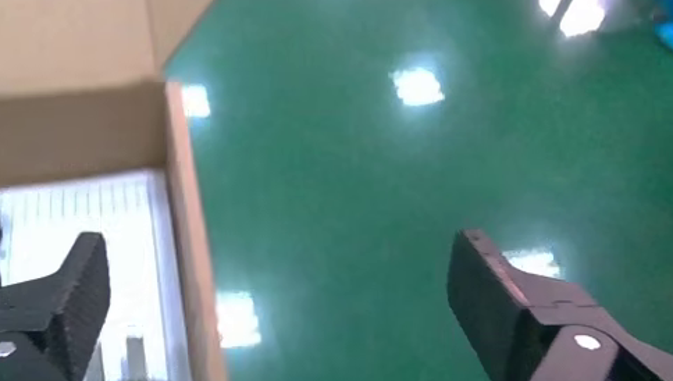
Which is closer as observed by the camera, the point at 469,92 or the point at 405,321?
the point at 405,321

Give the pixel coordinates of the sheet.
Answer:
(56, 223)

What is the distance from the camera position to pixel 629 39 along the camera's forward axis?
1.788m

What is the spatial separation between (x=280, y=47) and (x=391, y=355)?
0.814 meters

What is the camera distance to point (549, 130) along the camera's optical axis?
1.496 metres

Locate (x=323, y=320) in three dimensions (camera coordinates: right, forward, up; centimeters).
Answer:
(-2.6, 107.5, -23.1)

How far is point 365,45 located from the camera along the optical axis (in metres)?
1.576

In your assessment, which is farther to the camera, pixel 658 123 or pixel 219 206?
pixel 658 123

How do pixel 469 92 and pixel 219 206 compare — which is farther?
pixel 469 92

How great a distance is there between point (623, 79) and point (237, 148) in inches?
40.34

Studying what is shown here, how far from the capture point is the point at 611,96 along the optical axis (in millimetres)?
1616

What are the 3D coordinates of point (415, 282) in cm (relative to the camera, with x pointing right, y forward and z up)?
(14.2, 116.0, -17.4)

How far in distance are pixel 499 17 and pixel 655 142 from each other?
51.3cm

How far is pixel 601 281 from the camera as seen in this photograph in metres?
1.250

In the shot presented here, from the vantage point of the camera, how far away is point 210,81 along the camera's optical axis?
139.3 cm

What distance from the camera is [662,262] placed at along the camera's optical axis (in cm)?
131.1

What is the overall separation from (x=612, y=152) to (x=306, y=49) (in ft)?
2.454

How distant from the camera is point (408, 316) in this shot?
3.650ft
